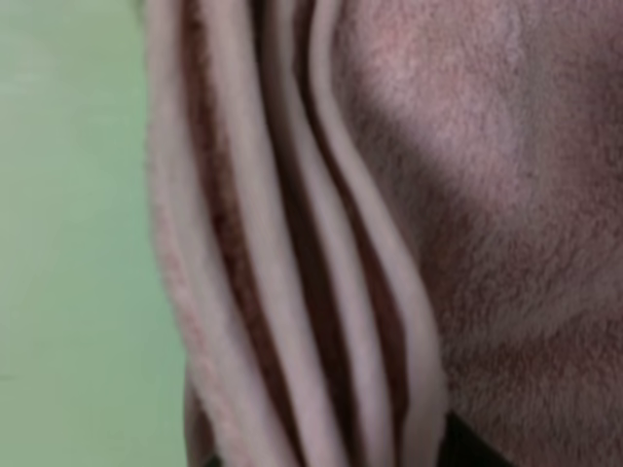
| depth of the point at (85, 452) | 20 centimeters |
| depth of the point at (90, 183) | 17 centimeters |
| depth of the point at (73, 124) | 16 centimeters |
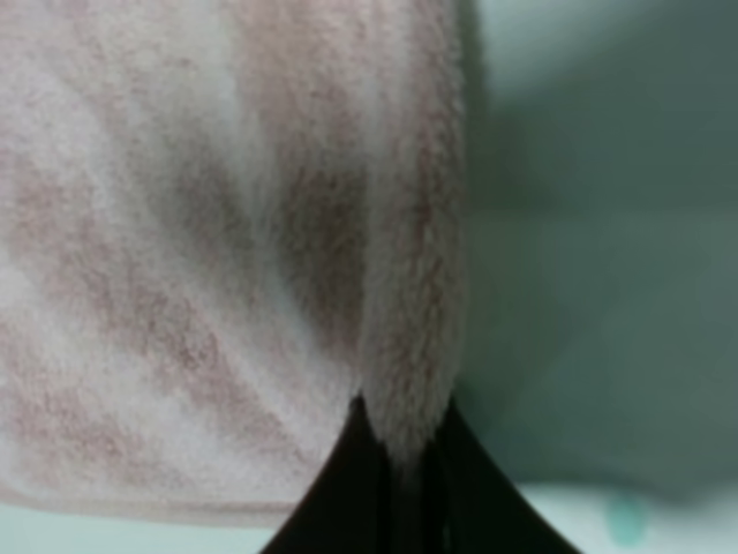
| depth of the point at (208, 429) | 13 centimeters |
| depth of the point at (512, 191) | 11 centimeters |
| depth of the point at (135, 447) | 14 centimeters |
